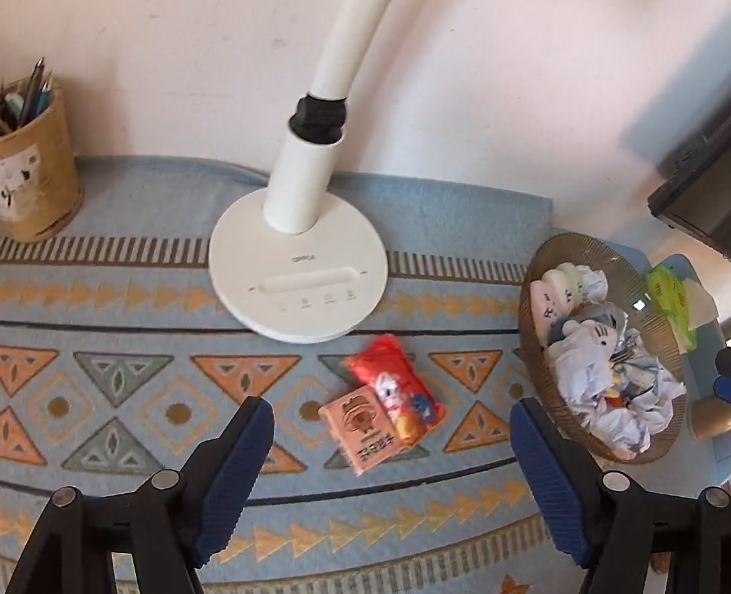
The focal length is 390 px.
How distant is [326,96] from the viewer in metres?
0.23

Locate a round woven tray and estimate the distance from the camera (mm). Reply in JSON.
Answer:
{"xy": [537, 361], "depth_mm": 299}

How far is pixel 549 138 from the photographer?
0.37 meters

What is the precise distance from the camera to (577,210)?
19.21 inches

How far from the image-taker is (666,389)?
0.33 meters

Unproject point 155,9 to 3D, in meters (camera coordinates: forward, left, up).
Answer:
(0.196, 0.161, 0.214)

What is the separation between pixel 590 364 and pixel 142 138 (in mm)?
433

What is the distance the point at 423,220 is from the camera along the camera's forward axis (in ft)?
1.38

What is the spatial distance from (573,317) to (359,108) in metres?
0.29

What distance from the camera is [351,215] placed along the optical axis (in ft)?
1.20

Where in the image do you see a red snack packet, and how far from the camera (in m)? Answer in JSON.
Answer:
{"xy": [392, 383], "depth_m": 0.283}

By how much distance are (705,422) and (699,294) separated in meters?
0.21

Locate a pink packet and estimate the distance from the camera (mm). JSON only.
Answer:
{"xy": [367, 437], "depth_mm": 264}

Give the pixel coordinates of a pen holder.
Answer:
[26,176]

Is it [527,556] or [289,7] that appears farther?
[527,556]

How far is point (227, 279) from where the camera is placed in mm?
292

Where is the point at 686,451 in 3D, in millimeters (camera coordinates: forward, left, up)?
(403, -489, -239)

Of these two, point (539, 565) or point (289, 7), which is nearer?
point (289, 7)

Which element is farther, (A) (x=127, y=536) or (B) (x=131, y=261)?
(B) (x=131, y=261)

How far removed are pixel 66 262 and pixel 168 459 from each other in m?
0.19

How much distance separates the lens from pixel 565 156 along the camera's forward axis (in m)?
0.39
